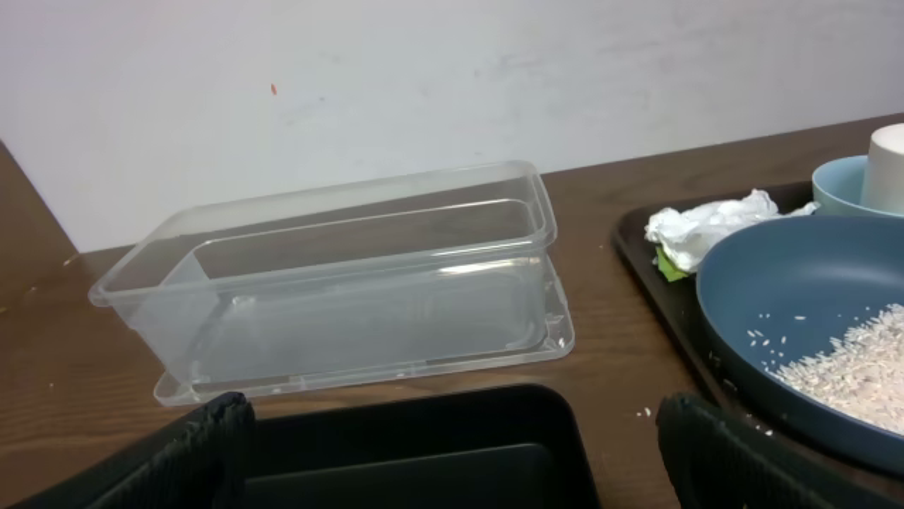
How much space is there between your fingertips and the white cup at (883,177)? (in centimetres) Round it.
approx. 40 cm
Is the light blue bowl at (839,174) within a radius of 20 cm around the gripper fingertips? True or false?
false
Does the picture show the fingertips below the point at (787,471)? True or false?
false
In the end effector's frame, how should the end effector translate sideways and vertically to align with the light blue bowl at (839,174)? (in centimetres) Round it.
right: 32 cm; down: 4 cm
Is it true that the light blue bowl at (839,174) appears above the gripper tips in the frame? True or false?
true
